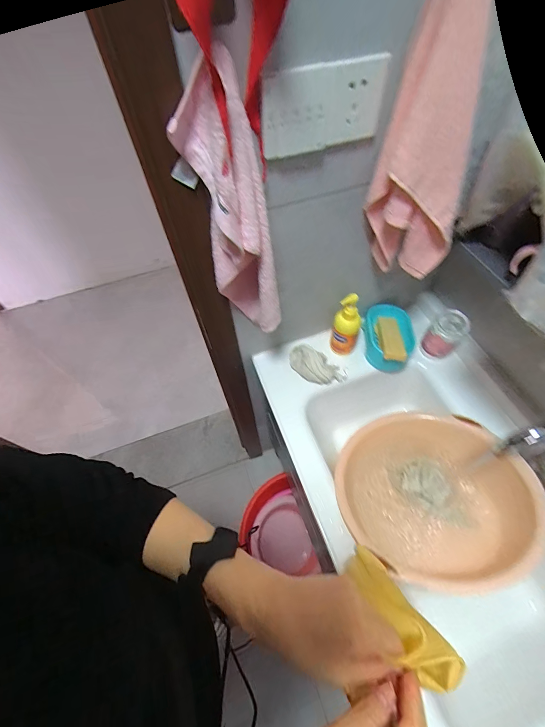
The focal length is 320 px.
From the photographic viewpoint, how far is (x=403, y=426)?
2.475 ft

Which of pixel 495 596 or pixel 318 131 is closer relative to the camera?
pixel 318 131

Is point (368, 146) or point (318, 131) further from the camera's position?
point (368, 146)

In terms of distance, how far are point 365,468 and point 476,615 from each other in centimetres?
32.8

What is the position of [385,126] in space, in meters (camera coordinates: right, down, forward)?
(0.159, -0.333, 0.452)

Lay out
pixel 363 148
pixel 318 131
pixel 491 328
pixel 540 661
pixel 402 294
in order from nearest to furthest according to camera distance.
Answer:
pixel 318 131, pixel 363 148, pixel 540 661, pixel 491 328, pixel 402 294

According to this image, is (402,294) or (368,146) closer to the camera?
(368,146)

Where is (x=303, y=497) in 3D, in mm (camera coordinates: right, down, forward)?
(121, 523, 1254)

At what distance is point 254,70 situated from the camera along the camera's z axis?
0.332 meters

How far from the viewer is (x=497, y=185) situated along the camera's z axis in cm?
43.7

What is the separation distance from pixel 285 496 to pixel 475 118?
47.74 inches

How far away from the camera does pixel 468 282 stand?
2.475 ft

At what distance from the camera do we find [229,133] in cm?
34.3

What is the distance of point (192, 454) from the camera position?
152.8cm

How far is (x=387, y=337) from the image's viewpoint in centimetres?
75.7

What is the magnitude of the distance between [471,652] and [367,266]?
2.523 ft

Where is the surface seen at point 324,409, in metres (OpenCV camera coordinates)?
(0.129, 0.113, 0.793)

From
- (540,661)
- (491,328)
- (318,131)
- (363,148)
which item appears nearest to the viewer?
(318,131)

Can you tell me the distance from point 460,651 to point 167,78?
93.0cm

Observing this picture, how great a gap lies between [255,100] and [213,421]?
4.453 ft

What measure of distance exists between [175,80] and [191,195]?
6.78 inches

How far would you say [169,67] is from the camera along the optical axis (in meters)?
0.249

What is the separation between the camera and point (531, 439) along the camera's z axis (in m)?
0.480
